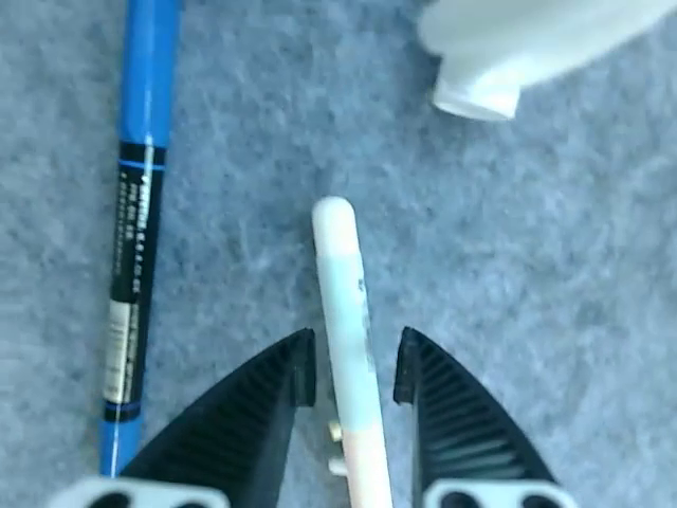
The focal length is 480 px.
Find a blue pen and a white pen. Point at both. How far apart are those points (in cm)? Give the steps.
Blue pen: pixel (135, 212), depth ≈ 11.8 cm
White pen: pixel (347, 318), depth ≈ 12.4 cm
Offset in the image plane ≈ 5.9 cm
Depth offset = 12.4 - 11.8 = 0.6 cm
Straight-line distance = √(offset in the image plane² + depth offset²) = √(5.9² + 0.6²) = 5.9 cm
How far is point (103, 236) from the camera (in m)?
0.130
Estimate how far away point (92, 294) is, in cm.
13.2
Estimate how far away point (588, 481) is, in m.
0.149
